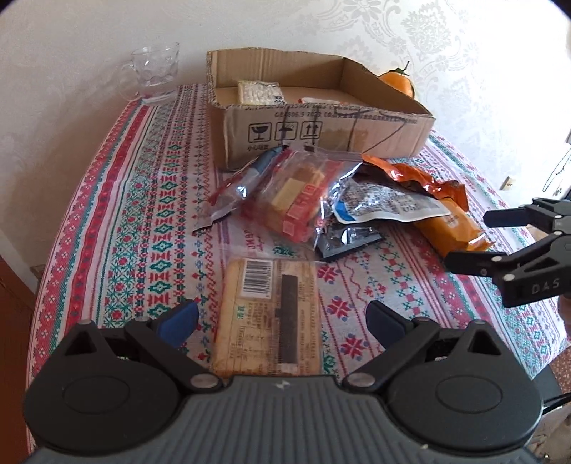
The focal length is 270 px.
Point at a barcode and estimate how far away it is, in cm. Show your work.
Location: (256, 284)
Endpoints: (243, 277), (272, 280)
Apparent size = √((272 − 243)² + (280 − 277)²) = 29 px
True size ≈ 1.7 cm
Distance = focal length × true size / apparent size = 270 × 1.7 / 29 = 15.8 cm
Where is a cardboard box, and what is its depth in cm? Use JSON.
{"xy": [377, 121], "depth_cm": 24.0}
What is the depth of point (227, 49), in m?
0.340
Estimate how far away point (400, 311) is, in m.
0.171
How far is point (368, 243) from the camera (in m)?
0.198
